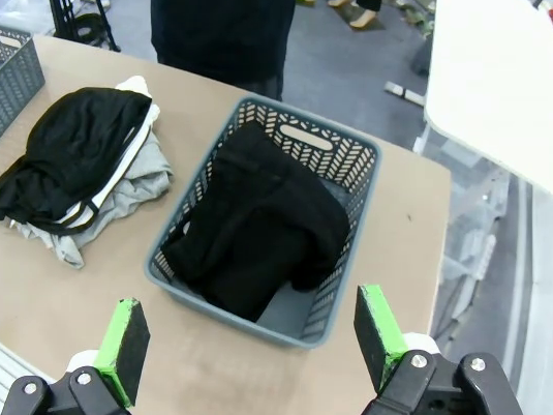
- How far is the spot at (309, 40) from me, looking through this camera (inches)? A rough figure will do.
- 84 in.
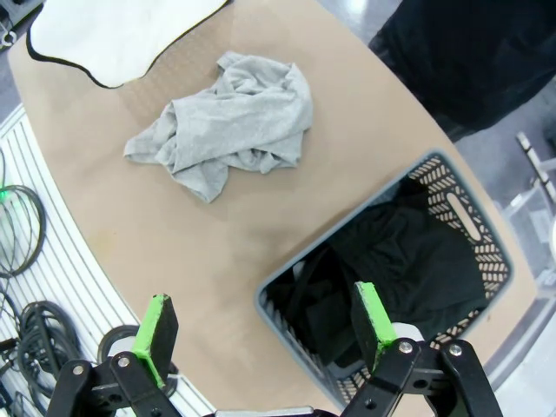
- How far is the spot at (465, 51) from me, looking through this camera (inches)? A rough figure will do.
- 18 in.
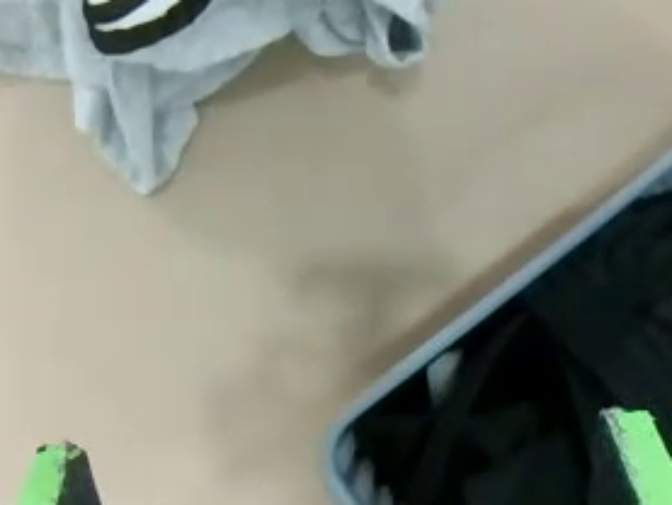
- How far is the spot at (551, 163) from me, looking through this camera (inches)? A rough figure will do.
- 19 in.
